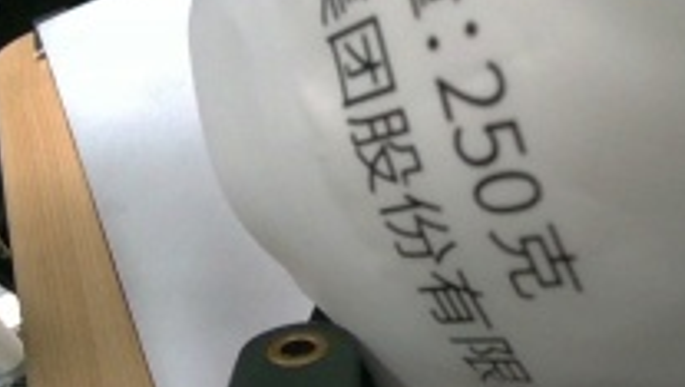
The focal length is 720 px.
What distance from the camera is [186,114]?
11.73 inches

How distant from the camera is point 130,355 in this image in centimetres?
21.9

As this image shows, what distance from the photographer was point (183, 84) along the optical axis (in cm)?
31.6

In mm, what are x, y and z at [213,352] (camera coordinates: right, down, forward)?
(-33, 43, 203)

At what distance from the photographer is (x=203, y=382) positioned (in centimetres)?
19.7

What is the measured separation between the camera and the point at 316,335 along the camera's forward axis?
0.079 meters

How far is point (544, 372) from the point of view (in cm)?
6.0

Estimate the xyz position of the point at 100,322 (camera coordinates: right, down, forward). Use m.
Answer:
(-0.071, 0.039, 0.235)

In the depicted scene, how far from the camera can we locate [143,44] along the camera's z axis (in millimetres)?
354

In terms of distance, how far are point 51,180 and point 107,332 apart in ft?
0.320

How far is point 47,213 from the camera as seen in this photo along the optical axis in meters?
0.290

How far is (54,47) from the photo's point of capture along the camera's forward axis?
1.249 feet

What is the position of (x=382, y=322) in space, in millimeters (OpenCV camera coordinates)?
(4, 12, 69)
